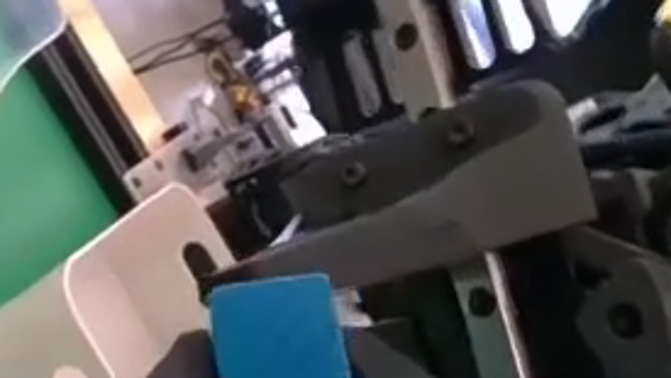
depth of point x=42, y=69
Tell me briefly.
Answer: Point x=42, y=69 is at a depth of 55.9 cm.
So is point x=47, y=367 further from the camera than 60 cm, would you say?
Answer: no
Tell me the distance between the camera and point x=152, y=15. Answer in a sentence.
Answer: In this image, the depth of point x=152, y=15 is roughly 323.8 cm.
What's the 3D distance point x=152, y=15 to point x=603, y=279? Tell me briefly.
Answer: The distance of point x=152, y=15 from point x=603, y=279 is about 325.5 cm.
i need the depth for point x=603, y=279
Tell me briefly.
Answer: Measured from the camera, point x=603, y=279 is 17.4 cm away.
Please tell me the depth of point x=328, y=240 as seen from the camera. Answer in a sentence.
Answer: As far as I can tell, point x=328, y=240 is 13.8 cm from the camera.
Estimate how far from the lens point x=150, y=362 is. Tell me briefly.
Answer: The camera depth at point x=150, y=362 is 50.9 cm.
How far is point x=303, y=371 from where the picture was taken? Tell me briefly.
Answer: Measured from the camera, point x=303, y=371 is 8.6 cm away.
